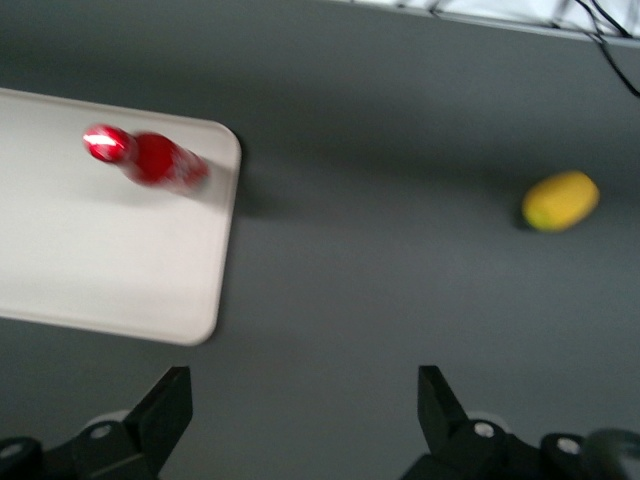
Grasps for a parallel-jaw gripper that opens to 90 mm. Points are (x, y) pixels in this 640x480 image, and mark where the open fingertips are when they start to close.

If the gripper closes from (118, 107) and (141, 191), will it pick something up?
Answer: Yes

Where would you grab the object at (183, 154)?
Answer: [[121, 183], [145, 126]]

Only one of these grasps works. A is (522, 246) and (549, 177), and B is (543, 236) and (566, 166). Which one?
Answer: B

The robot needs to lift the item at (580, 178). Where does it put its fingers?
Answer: [[539, 179], [570, 226]]

